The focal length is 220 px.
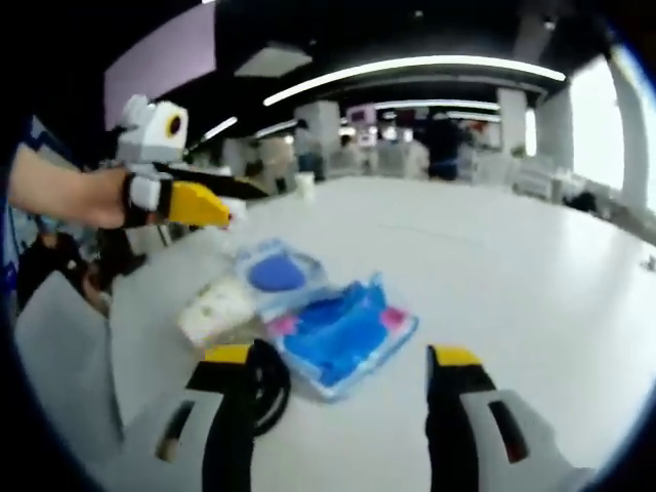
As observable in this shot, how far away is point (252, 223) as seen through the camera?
58.9 centimetres

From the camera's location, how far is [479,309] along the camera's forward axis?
0.710 feet

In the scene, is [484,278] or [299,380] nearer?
[299,380]

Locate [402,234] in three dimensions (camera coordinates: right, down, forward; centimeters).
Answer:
(13.1, -3.3, 42.5)

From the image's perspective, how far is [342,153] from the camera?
106.88 inches

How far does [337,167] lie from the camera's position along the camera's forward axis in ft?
9.296

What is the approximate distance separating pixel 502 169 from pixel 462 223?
1.732 m

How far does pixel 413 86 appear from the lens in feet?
13.229

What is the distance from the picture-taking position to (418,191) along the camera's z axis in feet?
2.442

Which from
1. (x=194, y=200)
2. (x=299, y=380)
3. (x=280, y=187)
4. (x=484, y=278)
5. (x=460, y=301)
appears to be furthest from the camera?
(x=280, y=187)

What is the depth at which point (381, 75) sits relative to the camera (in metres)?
3.791

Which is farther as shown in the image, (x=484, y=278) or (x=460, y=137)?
(x=460, y=137)

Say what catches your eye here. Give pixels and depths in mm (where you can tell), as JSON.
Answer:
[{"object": "blue packet", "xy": [343, 332], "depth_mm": 192}, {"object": "white table", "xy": [534, 287]}, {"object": "black cable coil", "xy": [264, 396]}, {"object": "tipped paper cup", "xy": [215, 306], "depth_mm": 191}]

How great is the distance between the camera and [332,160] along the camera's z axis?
2823 mm

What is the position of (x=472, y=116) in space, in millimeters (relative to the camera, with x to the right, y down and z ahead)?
(3216, -3214, 3725)

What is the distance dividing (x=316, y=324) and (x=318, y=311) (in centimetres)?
2.1

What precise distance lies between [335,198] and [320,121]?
4.285m

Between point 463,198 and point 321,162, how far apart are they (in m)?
3.234
